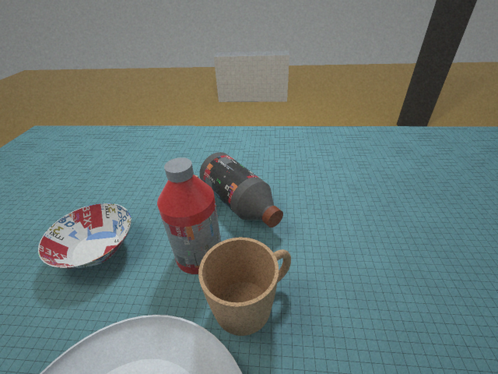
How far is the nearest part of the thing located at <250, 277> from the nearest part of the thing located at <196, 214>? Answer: around 27 millimetres
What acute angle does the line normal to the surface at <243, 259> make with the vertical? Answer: around 85 deg
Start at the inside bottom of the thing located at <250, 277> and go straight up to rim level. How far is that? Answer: around 74 millimetres
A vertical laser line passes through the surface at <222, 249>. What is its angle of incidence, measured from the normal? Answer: around 87 deg
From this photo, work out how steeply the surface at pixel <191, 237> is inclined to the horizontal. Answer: around 90 deg
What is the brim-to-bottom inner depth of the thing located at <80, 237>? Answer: around 35 millimetres
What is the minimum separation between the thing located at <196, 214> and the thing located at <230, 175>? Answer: around 41 millimetres
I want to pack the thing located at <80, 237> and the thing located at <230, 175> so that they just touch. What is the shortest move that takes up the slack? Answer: around 132 millimetres
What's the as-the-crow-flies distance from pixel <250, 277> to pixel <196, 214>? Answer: around 112 millimetres
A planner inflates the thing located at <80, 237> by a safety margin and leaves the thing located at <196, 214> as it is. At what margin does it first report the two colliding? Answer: around 60 millimetres
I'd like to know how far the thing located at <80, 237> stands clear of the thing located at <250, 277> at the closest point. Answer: around 137 millimetres
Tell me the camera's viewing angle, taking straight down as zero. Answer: around 52 deg
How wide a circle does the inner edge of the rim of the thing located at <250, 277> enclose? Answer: around 76 millimetres
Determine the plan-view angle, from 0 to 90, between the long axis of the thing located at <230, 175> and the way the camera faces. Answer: around 35 deg
